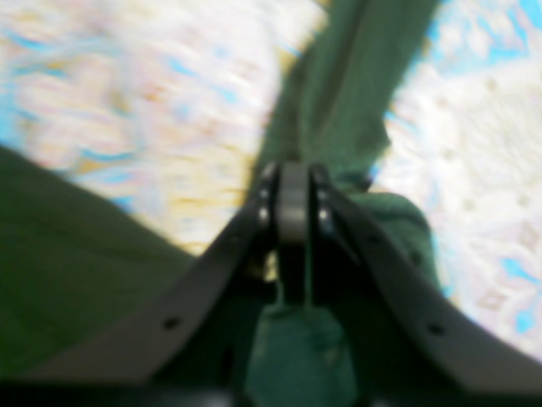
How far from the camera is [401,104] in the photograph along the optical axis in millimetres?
201

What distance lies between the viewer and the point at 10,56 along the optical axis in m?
0.238

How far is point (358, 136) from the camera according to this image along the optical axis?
0.189m

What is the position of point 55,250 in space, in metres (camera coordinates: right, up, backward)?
(-0.123, -0.027, -0.201)

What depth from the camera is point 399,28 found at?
0.653 feet

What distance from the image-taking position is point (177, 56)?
0.225 m

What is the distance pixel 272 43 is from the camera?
8.57 inches

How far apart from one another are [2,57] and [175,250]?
178 millimetres

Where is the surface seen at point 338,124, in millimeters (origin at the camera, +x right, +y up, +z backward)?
(39, 45, -187)

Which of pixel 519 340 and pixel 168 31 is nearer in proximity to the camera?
pixel 519 340

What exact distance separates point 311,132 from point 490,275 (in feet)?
0.454

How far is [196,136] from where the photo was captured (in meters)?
0.219

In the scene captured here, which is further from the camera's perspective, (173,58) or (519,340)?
(173,58)

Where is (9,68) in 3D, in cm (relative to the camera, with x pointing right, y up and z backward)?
(-17.4, 9.0, -23.7)

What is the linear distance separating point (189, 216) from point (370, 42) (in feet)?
0.501

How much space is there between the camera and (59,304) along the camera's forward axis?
195 mm

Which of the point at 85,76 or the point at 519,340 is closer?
the point at 519,340

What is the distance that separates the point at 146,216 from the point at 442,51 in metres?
0.216

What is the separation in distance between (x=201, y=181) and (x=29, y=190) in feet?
0.336

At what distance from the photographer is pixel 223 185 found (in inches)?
8.46

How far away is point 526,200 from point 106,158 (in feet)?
0.876
